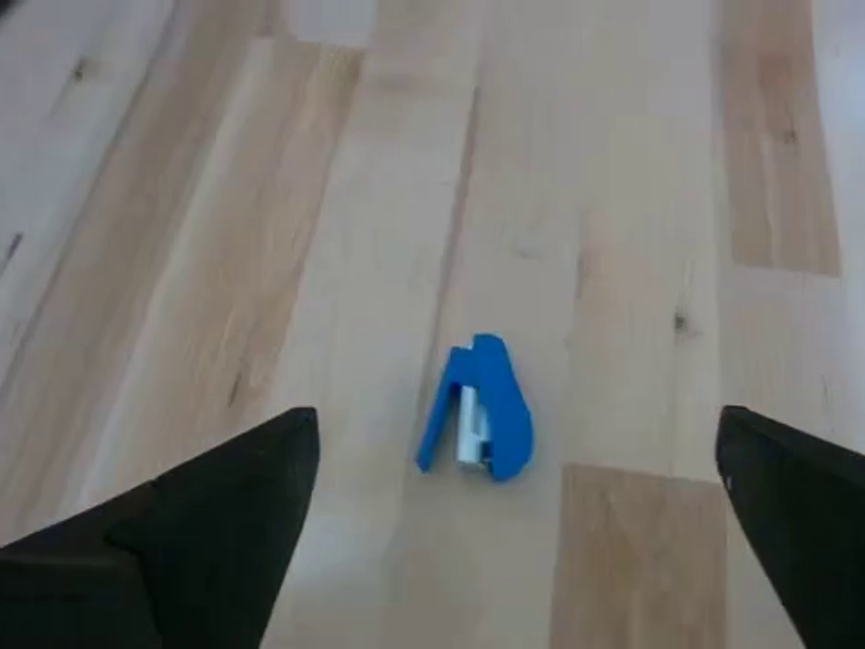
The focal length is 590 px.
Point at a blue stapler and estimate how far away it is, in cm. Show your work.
Pixel: (494, 422)
Edge pixels: (472, 466), (489, 334)
Apparent span = sqrt((489 - 472)^2 + (466 - 334)^2) = 133 px
Real span ≈ 3.6 cm
Depth = focal length * real span / apparent span = 590 * 3.6 / 133 = 16.0 cm
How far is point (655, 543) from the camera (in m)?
0.159
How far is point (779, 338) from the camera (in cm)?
18.5
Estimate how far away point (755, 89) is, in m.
0.225
